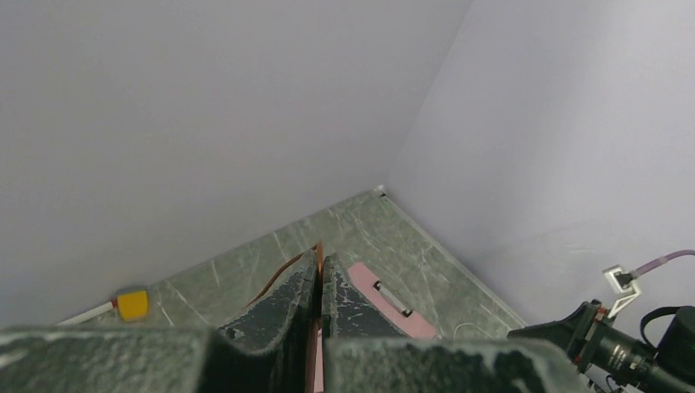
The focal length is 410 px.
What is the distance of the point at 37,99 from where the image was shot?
38.9 cm

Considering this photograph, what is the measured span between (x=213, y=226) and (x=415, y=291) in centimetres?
44.4

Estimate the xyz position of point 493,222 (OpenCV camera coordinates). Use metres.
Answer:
(0.336, 0.061, 0.934)

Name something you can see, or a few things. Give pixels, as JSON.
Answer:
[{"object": "brown strand", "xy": [277, 274]}]

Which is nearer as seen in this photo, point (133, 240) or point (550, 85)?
point (133, 240)

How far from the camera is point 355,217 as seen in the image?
987 mm

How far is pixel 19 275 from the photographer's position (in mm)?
502

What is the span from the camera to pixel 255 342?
0.07m

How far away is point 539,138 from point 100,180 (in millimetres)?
763

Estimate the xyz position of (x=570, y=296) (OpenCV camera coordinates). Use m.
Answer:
(0.477, 0.215, 0.864)

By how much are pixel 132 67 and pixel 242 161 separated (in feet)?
0.81

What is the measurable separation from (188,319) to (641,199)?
2.687ft

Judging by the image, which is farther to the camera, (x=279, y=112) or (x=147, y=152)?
(x=279, y=112)

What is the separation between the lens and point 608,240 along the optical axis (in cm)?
78.0

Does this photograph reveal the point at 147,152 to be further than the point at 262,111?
No

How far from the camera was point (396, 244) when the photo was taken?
0.96 metres

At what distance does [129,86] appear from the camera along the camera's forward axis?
446mm

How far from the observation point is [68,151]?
44.4cm
